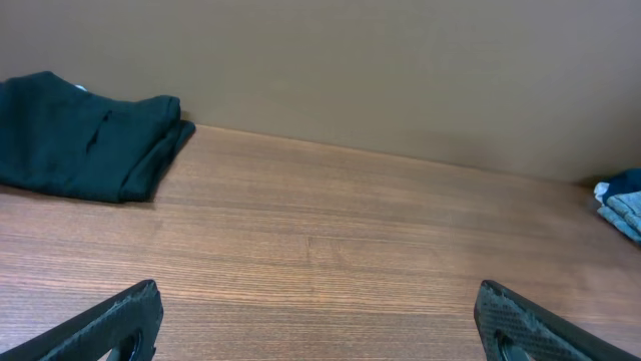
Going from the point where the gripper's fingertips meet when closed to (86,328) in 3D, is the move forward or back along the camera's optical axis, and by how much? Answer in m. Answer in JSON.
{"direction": "back", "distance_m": 0.030}

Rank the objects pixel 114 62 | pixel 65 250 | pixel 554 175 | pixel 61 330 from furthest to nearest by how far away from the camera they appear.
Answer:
pixel 554 175
pixel 114 62
pixel 65 250
pixel 61 330

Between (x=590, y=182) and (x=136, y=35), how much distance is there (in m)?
0.973

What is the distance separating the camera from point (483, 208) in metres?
0.551

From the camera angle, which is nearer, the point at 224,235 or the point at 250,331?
the point at 250,331

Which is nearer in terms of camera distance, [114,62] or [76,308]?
[76,308]

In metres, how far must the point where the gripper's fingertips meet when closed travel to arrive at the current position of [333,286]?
0.243

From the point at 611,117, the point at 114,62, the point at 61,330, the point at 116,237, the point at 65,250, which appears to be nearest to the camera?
the point at 61,330

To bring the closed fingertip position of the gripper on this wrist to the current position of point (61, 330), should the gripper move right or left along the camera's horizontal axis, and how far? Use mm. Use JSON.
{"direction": "left", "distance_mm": 51}

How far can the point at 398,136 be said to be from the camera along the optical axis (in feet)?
2.082

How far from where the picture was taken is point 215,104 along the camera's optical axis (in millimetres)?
564

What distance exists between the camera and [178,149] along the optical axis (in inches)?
19.16

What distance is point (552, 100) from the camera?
61.4 centimetres

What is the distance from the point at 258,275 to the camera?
319 mm

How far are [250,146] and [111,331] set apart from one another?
49.3cm

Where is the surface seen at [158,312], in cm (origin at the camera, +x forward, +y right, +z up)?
(9.5, -4.8, -3.8)

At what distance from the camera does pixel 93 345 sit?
0.068 metres

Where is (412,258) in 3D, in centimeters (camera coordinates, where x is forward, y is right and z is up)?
(39.4, 11.0, -9.3)

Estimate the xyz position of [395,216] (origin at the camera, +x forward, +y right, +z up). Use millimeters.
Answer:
(469, 106, -50)

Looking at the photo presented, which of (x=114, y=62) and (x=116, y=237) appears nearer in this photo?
(x=116, y=237)

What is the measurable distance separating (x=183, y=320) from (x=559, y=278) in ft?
1.507

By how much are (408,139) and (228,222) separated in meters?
0.406

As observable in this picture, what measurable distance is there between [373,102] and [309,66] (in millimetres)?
131

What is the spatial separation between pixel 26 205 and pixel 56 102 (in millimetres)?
188

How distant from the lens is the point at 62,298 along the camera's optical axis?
25.4 cm

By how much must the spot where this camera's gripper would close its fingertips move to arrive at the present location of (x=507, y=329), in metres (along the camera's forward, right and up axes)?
(-0.015, 0.047, -0.003)

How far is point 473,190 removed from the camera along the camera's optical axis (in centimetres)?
60.8
